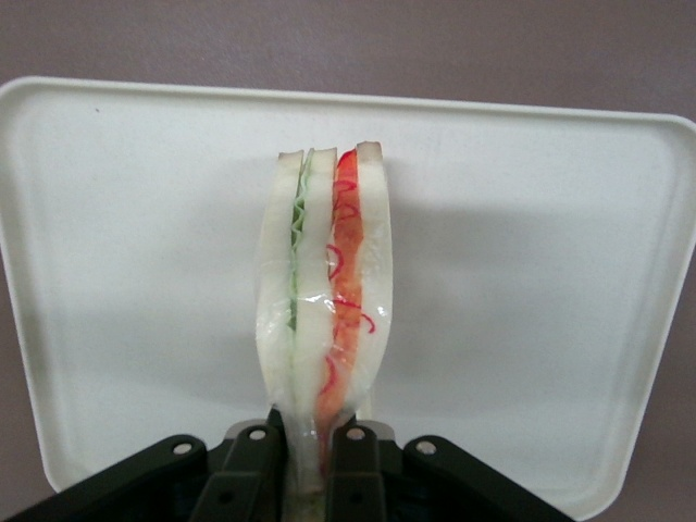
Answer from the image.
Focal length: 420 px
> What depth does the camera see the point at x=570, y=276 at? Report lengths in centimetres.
That's 25 cm.
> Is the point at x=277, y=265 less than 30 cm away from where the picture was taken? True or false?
True
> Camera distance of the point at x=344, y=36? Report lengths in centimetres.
It's roughly 21 cm from the lens.
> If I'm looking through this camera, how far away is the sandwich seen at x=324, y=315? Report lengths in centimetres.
The depth is 14 cm.
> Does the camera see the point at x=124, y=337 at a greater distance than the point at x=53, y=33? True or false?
True
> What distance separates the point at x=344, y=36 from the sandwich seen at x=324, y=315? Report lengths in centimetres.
About 15 cm apart.
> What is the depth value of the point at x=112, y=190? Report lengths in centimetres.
Approximately 23 cm.
